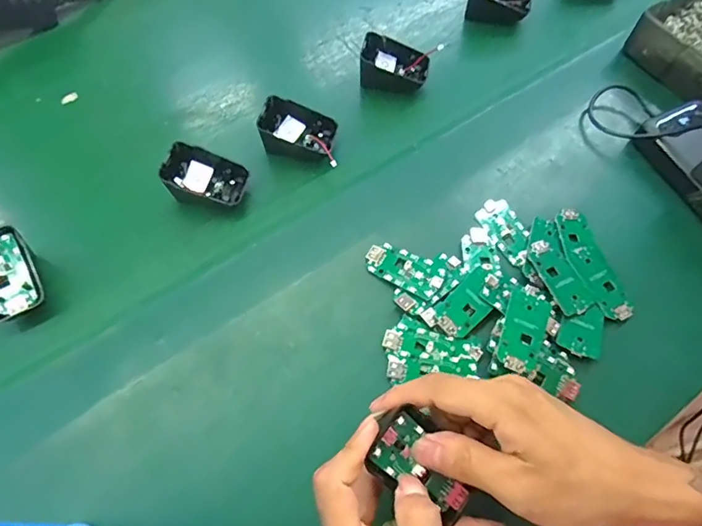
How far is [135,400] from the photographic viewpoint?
352 millimetres

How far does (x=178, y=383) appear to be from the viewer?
1.182 feet

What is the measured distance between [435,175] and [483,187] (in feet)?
0.146

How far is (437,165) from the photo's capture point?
44.3 centimetres

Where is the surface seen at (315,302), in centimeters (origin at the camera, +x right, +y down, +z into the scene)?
(-2.8, 3.1, 38.3)

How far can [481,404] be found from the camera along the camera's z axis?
26.3 centimetres

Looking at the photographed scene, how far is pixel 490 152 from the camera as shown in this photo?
447 mm

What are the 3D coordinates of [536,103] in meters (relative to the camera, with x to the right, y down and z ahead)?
(0.182, -0.157, 0.479)

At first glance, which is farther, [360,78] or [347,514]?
[360,78]

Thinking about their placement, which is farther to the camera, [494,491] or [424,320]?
[424,320]

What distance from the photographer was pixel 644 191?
17.39 inches

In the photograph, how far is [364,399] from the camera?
363mm

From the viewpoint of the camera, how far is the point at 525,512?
247 millimetres

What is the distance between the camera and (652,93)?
51.0 centimetres

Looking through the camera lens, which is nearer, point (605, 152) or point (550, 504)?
point (550, 504)

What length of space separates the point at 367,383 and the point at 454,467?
10.8 centimetres

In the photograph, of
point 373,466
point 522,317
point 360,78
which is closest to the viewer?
point 373,466

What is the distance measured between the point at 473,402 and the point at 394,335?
0.370 feet

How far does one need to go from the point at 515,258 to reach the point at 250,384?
235 millimetres

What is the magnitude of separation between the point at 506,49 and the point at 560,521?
0.487 metres

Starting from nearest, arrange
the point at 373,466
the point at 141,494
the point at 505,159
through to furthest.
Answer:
the point at 373,466 < the point at 141,494 < the point at 505,159

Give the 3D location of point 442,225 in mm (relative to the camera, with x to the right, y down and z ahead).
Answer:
(80, -33, 426)

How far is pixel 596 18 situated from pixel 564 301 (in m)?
0.386
